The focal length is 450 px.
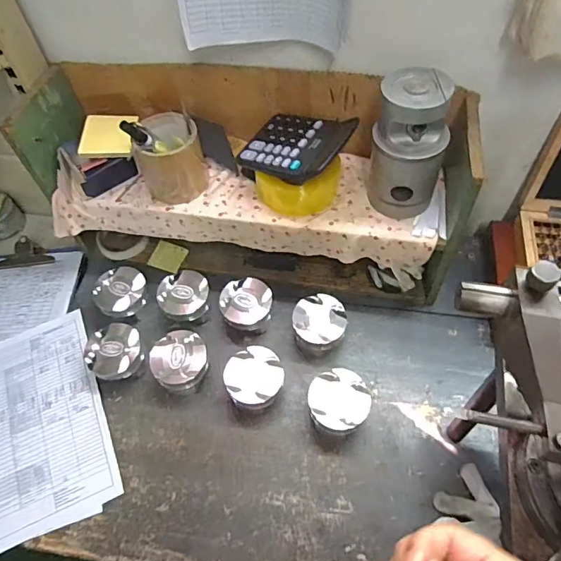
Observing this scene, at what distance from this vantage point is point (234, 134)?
0.71 metres

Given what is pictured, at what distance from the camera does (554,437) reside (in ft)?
0.90

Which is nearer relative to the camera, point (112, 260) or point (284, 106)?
point (284, 106)

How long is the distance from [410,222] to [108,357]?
46.8cm

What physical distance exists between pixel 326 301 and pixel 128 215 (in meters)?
0.33

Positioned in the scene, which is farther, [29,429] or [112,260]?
[112,260]

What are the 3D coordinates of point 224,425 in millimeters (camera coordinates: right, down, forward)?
(-78, 202, 636)

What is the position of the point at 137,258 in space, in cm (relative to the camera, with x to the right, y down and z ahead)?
(-25.4, -4.0, 79.6)

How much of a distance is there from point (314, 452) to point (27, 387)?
43.1 centimetres

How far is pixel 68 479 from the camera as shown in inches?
23.76

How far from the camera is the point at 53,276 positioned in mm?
791

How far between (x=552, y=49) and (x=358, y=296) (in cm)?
41.2

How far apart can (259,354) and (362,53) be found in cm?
43.0

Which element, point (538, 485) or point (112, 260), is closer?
point (538, 485)

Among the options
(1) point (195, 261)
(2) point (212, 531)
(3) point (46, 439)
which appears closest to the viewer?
(2) point (212, 531)

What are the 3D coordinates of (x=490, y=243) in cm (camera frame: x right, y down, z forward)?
(35.1, -6.3, 73.9)

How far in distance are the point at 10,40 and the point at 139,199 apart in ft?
0.83

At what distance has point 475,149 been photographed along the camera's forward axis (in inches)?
20.15

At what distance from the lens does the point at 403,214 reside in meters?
0.61

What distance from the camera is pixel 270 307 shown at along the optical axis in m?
0.69

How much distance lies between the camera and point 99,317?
0.72 m

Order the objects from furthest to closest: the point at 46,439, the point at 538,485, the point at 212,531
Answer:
1. the point at 46,439
2. the point at 212,531
3. the point at 538,485

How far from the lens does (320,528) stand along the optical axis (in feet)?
1.85
